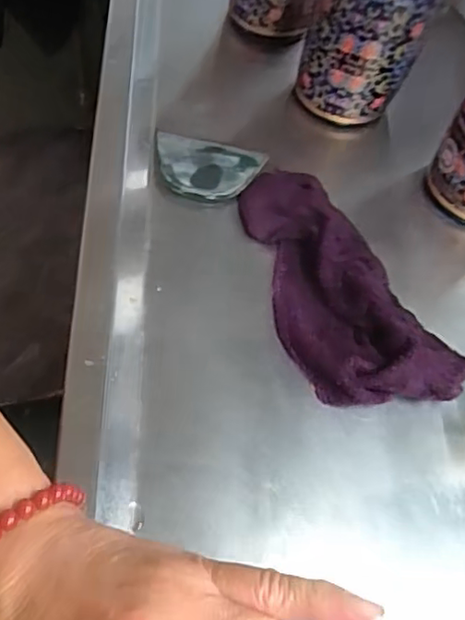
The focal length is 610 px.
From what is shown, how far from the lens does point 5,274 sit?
3.628 feet

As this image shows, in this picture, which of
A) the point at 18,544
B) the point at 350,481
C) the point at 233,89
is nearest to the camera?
the point at 18,544

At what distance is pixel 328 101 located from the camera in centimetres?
48.9

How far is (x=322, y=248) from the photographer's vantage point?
0.42 m

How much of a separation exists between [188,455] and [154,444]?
20 millimetres

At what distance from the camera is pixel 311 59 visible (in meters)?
0.48

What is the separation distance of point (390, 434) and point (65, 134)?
1087 mm

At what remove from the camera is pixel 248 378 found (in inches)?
14.41

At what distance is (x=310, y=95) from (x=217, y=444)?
0.29 m

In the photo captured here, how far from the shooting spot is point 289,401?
14.37 inches

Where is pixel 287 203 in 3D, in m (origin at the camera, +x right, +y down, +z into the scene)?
(0.033, -0.071, 0.432)

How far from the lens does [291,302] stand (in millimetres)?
401

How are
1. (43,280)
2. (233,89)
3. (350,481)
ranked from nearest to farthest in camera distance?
(350,481) → (233,89) → (43,280)

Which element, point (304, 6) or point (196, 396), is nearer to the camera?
point (196, 396)

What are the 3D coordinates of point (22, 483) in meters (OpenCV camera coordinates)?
(-0.085, 0.070, 0.230)

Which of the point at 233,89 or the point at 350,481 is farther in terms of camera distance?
the point at 233,89

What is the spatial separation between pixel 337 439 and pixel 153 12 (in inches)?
19.05

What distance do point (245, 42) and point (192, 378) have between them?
335mm

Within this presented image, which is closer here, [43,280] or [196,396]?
[196,396]

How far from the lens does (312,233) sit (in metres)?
0.42

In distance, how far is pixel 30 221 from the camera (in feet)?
3.76

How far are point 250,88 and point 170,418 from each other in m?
0.29

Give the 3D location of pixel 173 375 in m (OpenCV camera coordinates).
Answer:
(-0.037, 0.040, 0.359)
